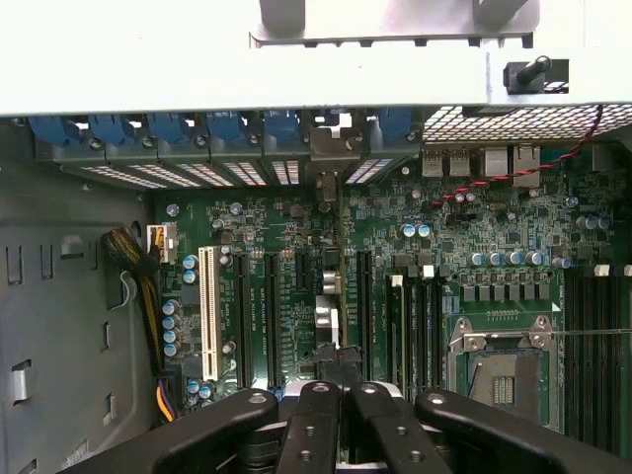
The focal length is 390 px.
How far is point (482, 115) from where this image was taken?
13.4cm

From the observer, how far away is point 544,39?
0.922 ft

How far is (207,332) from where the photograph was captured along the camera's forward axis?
0.247 m

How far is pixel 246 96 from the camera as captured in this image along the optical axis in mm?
109

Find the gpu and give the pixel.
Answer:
(331, 306)

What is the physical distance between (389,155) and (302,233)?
0.370 feet

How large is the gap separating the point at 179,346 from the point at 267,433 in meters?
0.182

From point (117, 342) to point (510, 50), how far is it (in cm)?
22.3

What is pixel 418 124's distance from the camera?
5.99 inches

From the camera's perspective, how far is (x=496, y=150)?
23.5 cm

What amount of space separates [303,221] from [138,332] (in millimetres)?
125

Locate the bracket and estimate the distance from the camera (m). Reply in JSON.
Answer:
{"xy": [331, 148], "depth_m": 0.150}

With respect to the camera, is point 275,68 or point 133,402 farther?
point 133,402

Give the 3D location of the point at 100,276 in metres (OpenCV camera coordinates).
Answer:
(-0.109, 0.017, 0.197)

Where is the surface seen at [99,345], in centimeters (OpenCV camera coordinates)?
(-10.9, 5.2, 19.4)

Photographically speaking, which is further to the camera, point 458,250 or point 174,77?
point 458,250

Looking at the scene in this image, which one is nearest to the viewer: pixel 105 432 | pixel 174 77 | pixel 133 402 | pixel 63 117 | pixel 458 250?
pixel 174 77

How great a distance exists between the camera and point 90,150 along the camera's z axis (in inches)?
5.81

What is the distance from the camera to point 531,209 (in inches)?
10.41
